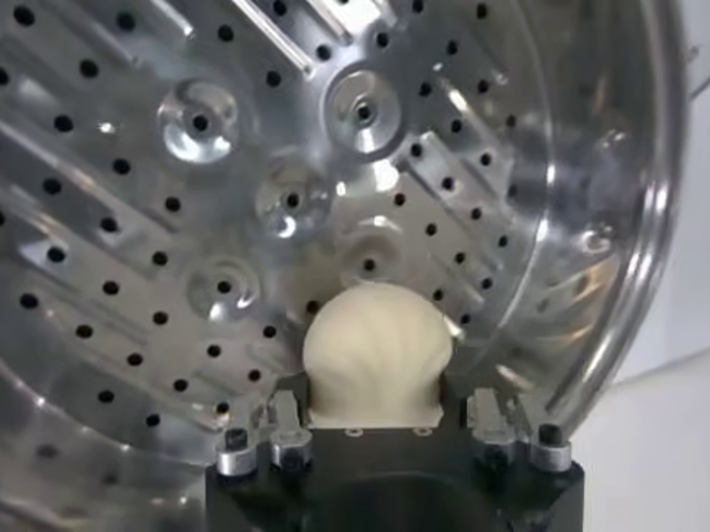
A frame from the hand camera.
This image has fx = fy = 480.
(1) how far away is the perforated tray located at 151,219 from point 639,265
Reply in plain English.
Solution: Point 639,265 and the perforated tray located at 151,219 sit about 215 mm from each other.
(2) How far away does the perforated tray located at 151,219 sit from the point where this was shot? Reply in plain English.
Solution: The perforated tray located at 151,219 is at a depth of 202 mm.
(3) Find the distance between point 208,153 and the camera. Reply in plain English.
Solution: From the lens, point 208,153 is about 202 mm away.
(4) Tell me the distance from the viewpoint to point 307,155. Reply in plain English.
Solution: The distance from the camera to point 307,155 is 216 mm.
